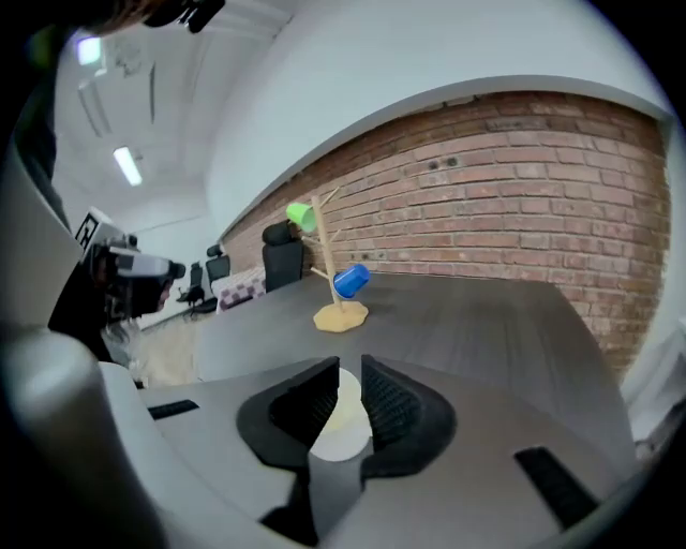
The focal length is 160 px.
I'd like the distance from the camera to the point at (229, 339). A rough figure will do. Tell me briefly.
434 mm or so.
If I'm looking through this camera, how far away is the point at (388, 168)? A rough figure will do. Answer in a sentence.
I'd estimate 633 mm.
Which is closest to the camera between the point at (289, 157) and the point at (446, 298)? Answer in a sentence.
The point at (446, 298) is closer to the camera.
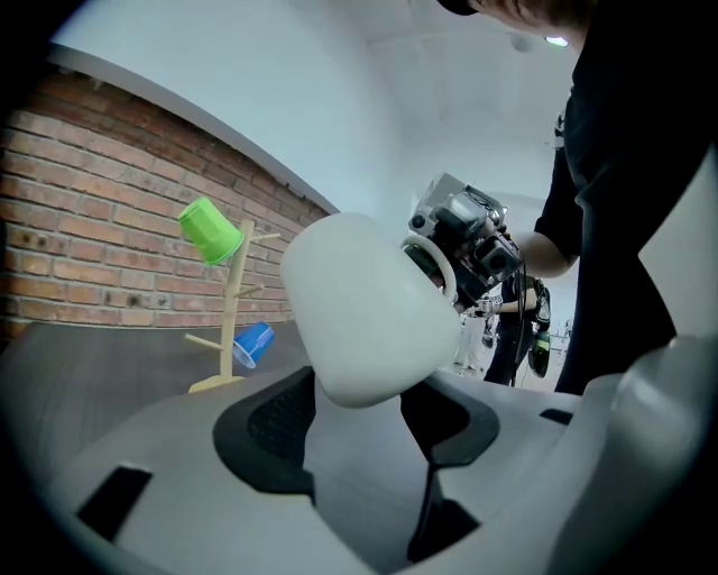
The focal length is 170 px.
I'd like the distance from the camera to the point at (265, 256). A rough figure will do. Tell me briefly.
724 mm or so.
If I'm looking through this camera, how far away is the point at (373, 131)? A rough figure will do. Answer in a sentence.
I'd estimate 1089 mm.
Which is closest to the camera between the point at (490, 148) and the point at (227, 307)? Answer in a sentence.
The point at (227, 307) is closer to the camera.
